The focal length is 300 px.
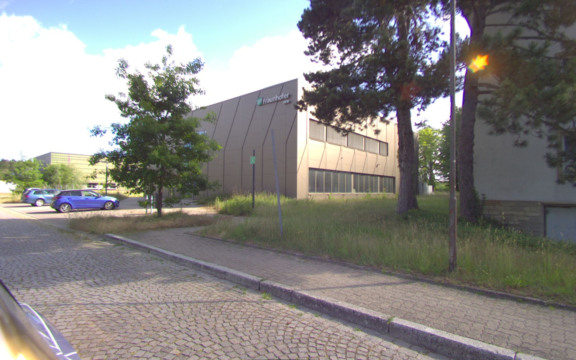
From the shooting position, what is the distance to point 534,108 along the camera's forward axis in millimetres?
6547

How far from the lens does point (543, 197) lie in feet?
45.4

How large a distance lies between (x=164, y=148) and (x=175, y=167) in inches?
35.4

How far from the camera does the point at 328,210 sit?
717 inches

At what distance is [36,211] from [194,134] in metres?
17.3

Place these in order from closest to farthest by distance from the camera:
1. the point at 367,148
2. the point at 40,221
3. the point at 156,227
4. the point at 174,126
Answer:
the point at 156,227 < the point at 174,126 < the point at 40,221 < the point at 367,148

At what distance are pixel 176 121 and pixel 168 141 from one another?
0.92 meters

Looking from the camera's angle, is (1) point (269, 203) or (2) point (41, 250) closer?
(2) point (41, 250)

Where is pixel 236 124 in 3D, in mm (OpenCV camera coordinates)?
(-4556, -5071, 28820)

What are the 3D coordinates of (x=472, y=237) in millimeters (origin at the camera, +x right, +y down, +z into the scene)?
(4935, 1488, 7838)

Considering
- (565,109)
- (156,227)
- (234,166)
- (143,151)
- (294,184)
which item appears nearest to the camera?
(565,109)

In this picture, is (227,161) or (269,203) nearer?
(269,203)

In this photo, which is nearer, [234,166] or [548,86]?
[548,86]

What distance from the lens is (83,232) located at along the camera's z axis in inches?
428

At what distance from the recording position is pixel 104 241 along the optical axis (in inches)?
360

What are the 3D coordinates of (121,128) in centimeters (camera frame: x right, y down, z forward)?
(-625, -190, 1155)

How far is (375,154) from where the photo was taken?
1357 inches

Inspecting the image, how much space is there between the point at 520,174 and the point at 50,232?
66.3 feet

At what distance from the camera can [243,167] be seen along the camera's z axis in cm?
2780

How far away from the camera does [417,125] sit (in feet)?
29.1

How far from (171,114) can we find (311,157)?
1358cm

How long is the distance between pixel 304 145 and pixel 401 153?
1013 cm

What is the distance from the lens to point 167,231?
1000 cm
